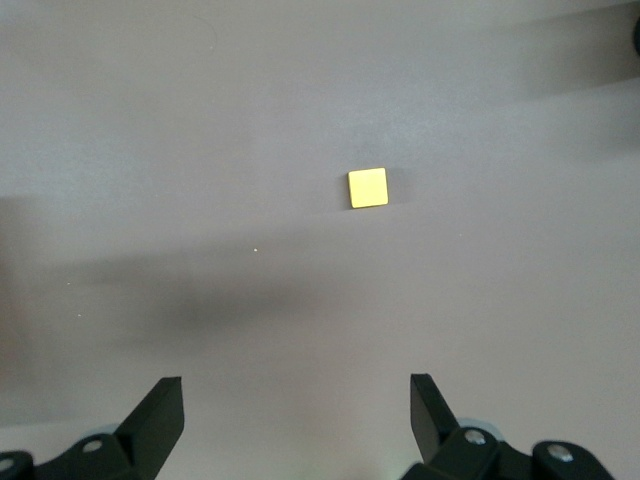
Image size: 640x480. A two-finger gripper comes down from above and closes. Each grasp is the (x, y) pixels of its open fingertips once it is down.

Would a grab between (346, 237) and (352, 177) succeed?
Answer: No

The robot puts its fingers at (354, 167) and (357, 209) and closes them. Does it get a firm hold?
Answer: Yes

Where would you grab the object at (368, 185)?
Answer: [[342, 190], [391, 184]]

